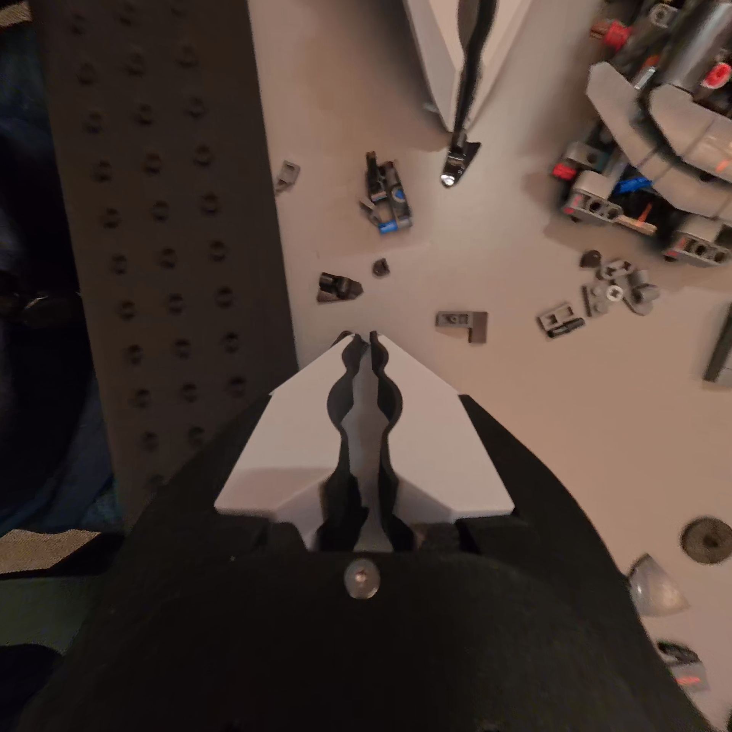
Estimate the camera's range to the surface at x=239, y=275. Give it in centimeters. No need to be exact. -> 15 centimetres
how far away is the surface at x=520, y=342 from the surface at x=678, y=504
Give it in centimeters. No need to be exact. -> 12 centimetres
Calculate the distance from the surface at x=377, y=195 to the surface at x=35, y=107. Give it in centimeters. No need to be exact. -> 31 centimetres
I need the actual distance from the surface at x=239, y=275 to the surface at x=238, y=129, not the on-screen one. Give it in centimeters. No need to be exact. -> 7 centimetres
